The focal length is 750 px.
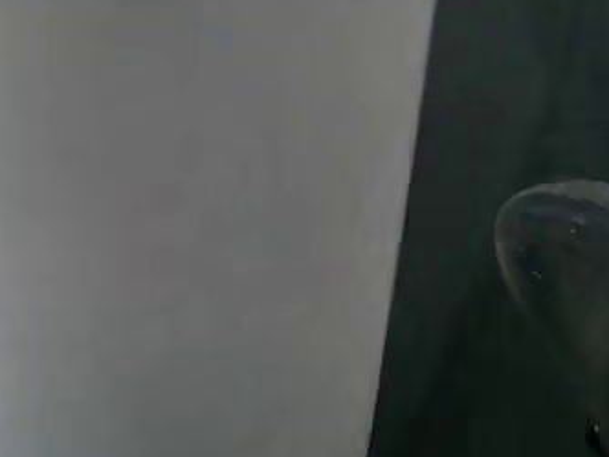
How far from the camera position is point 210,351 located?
0.055 meters

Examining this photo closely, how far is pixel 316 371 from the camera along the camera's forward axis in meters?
0.060

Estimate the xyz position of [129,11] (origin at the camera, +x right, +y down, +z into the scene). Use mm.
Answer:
(-11, -13, 43)

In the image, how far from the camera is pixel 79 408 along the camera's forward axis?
0.185 feet

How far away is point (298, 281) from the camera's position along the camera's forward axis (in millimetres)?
55

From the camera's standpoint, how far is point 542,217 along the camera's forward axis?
92mm

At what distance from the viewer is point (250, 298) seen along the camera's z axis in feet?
0.178

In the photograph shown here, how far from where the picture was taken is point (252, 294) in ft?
0.178

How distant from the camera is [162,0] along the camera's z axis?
0.141ft

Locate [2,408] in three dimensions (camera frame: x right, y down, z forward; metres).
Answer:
(-0.024, 0.014, 0.059)

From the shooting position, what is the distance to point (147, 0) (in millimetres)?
43

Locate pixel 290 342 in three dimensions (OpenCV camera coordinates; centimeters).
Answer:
(-0.1, 0.8, 5.7)
